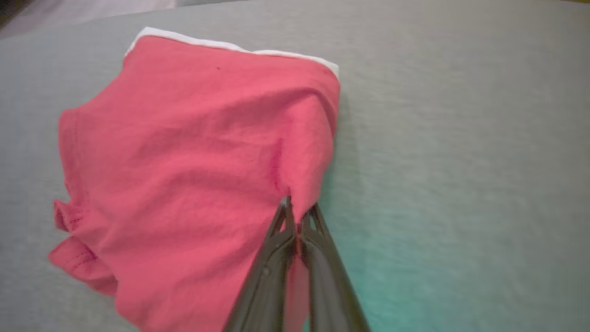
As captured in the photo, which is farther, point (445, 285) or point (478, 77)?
point (478, 77)

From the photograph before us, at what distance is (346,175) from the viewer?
151 mm

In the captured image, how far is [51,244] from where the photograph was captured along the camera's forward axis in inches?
6.22

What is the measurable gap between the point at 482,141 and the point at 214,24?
0.989 feet

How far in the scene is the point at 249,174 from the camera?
0.417 feet

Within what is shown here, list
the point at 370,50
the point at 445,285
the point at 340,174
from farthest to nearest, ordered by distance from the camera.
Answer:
the point at 370,50, the point at 340,174, the point at 445,285

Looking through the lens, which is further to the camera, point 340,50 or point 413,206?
point 340,50

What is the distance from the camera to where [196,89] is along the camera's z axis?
0.153 m

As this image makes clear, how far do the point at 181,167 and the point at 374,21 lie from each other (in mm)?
238

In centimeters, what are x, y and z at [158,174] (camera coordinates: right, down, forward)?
(-7.9, -0.6, 13.1)

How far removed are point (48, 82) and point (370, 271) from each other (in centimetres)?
39.4

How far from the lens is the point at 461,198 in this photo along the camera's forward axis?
0.449 feet

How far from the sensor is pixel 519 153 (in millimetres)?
146

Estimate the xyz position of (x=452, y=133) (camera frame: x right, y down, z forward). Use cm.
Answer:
(10.9, -3.6, 15.7)

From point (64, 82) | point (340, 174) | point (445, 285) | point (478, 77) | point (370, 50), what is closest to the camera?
point (445, 285)

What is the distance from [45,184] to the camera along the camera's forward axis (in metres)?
0.178

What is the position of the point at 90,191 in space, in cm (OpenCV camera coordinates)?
(-13.0, 0.4, 14.0)

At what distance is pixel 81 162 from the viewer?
0.491 ft

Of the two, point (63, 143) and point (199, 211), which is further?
point (63, 143)

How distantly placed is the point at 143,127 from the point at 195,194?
0.058 m

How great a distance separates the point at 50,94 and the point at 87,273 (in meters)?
0.236

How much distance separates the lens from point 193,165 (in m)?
0.129

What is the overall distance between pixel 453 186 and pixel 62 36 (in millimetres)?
534
